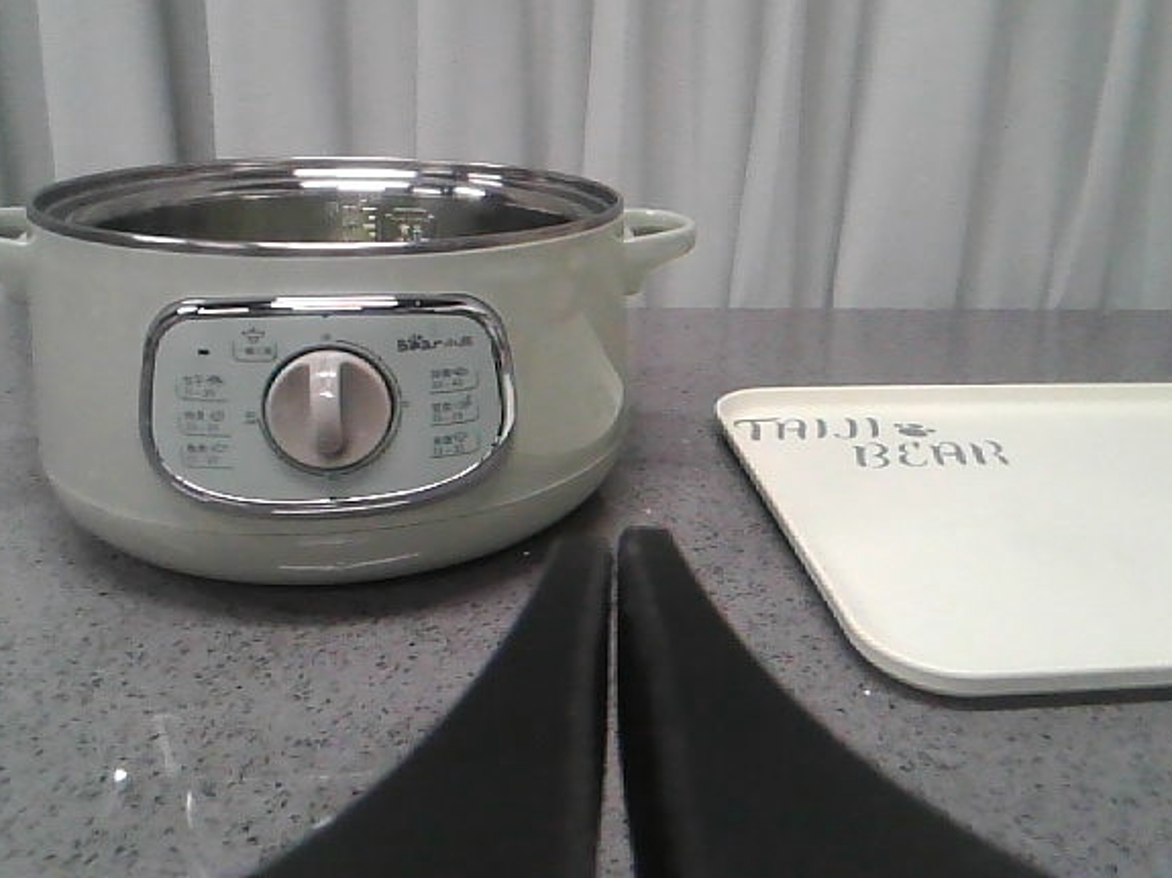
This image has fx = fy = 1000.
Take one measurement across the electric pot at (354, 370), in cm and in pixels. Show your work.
Real span ~ 22.4 cm
Endpoints: (33, 370), (624, 370)
Span in the image = 624 - 33 = 591 px
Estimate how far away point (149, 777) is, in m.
0.285
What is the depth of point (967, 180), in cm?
79.3
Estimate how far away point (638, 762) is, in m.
0.085
